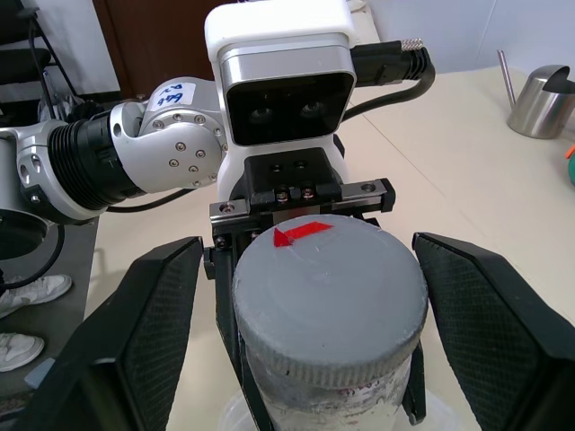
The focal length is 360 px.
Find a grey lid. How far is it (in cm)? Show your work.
Pixel: (330, 304)
Endpoints: (235, 271), (421, 329)
Size in pixels = sqrt((421 - 235)^2 + (329 - 271)^2) = 195 px
Real size: about 4.7 cm
Distance = focal length * real size / size in pixels = 360 * 4.7 / 195 = 8.7 cm
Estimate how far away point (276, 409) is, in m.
0.098
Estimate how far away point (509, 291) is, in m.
0.066
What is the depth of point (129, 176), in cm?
21.8
